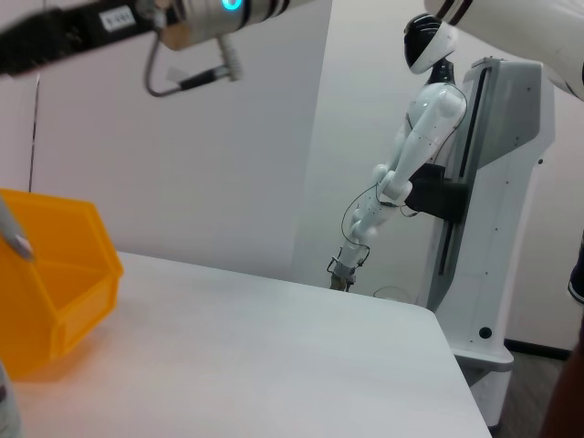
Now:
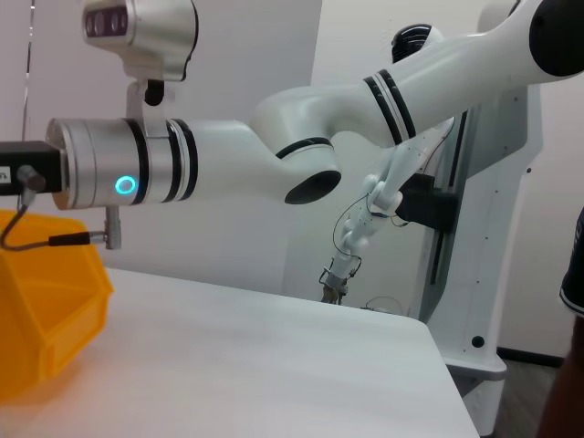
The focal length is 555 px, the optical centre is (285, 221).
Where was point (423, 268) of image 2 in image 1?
[432, 259]
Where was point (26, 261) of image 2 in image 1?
[38, 241]
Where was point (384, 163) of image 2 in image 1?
[394, 153]
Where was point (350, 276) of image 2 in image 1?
[358, 265]
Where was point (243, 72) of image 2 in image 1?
[254, 57]
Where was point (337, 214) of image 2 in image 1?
[345, 204]
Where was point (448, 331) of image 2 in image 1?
[455, 322]
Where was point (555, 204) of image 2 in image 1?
[566, 197]
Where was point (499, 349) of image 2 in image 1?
[506, 340]
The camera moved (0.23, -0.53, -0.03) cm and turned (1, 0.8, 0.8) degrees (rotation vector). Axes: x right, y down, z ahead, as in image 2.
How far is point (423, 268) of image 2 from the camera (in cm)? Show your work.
In image 1: (432, 259)
Lens distortion: small
With the camera's turn undone = (432, 259) rotated by (-1, -0.8, -0.8) degrees = (425, 267)
Parallax in x = 425 - 423 = 2 px, too small to triangulate
Depth by eye ≈ 211.4 cm
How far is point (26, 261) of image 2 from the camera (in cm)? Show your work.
In image 1: (38, 241)
Lens distortion: small
With the camera's turn undone = (38, 241) rotated by (-1, -0.8, -0.8) degrees = (29, 254)
Parallax in y = 254 - 261 = -7 px, too small to triangulate
Depth by eye ≈ 50.0 cm
